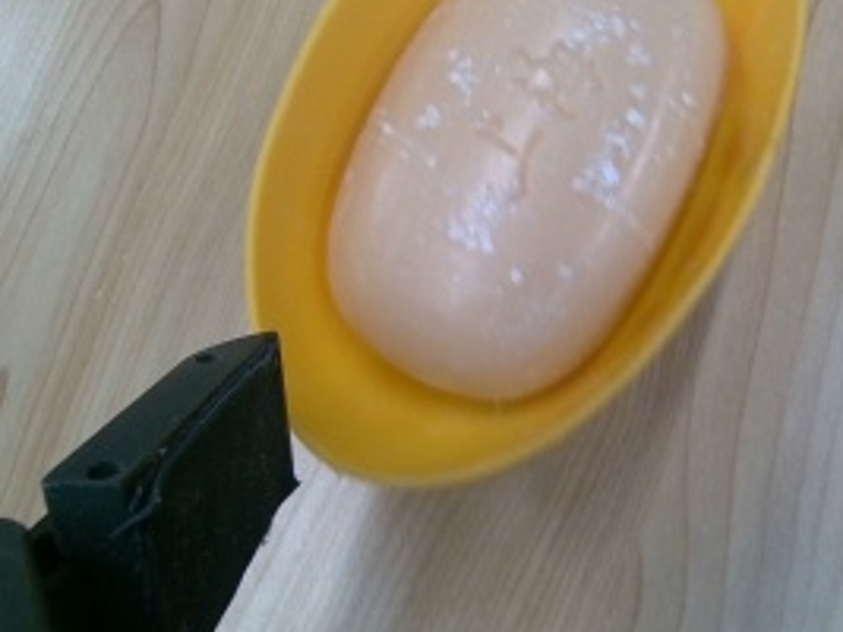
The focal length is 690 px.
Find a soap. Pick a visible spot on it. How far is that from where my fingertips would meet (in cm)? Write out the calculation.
Where the fingertips would meet: at (566, 369), depth ≈ 11.2 cm
Soap: at (535, 137), depth ≈ 12.6 cm
Ahead = object depth - fingertip depth = 12.6 - 11.2 = 1.4 cm
Right of the fingertips ≈ -0.4 cm
Down from the fingertips ≈ -4.2 cm
Straight-line distance = √(ahead² + right² + down²) = √(1.4² + (-0.4)² + (-4.2)²) = 4.4 cm
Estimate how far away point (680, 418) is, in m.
0.16
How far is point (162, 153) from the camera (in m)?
0.17
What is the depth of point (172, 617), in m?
0.07
